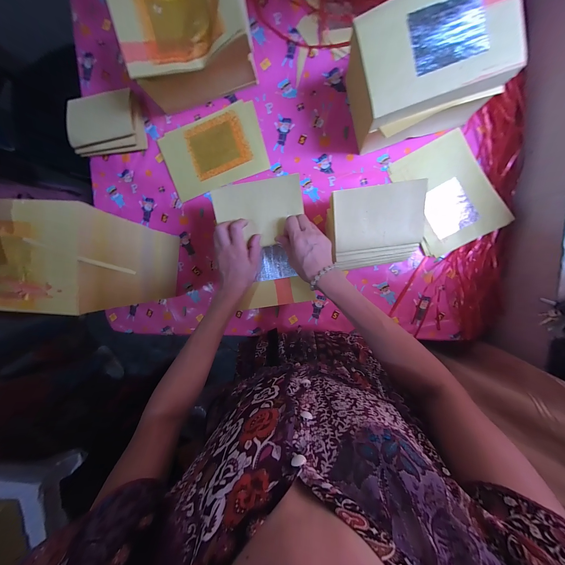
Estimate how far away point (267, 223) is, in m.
0.443
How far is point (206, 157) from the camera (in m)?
0.582
